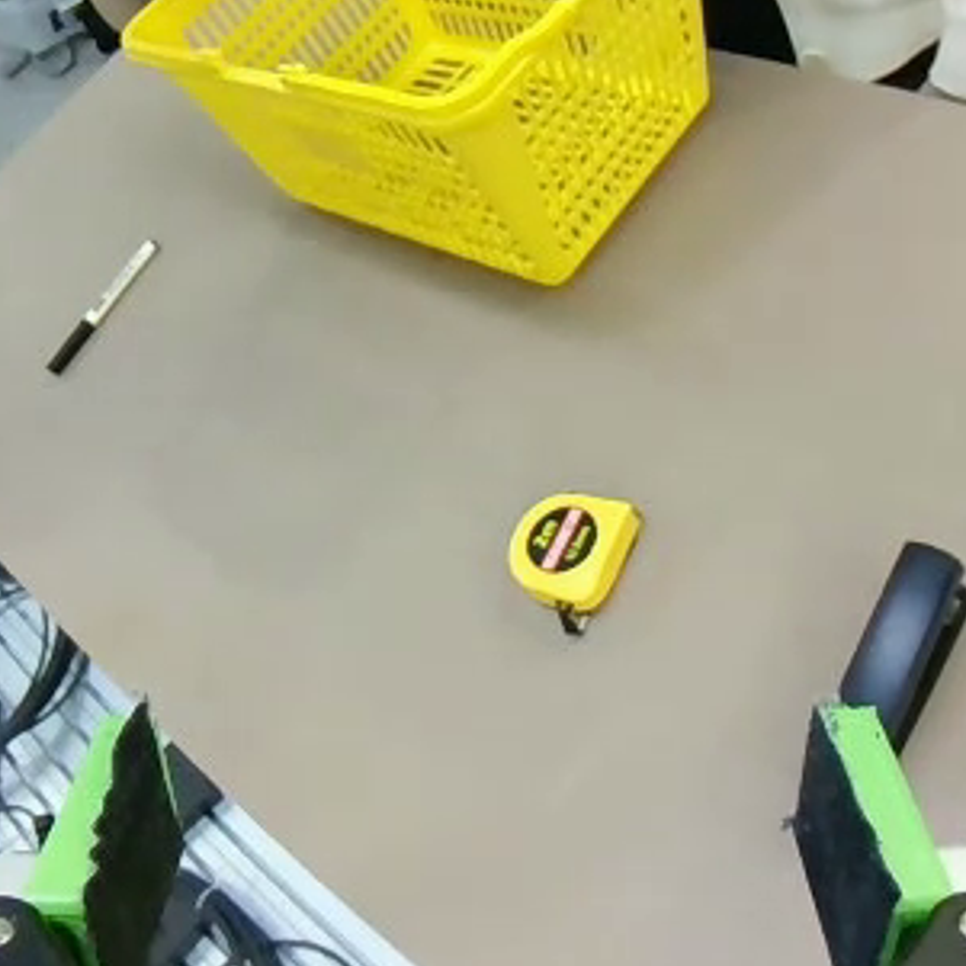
1. How much is the width of the tape measure at column 569, row 550? (in mm)
58 mm
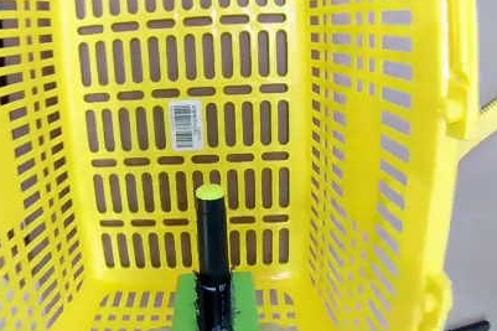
2. How much is the width of the white label at column 184, row 112? (in mm)
24 mm
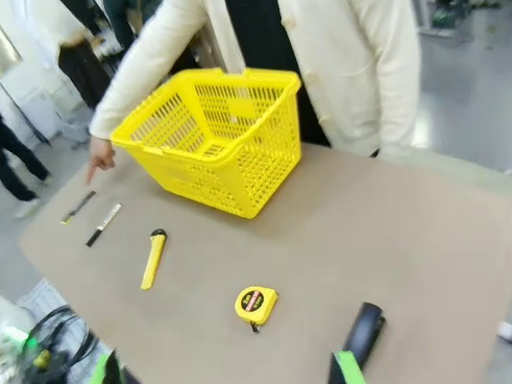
3. How much is the width of the small yellow tape measure at column 254, row 304? (in mm)
59 mm
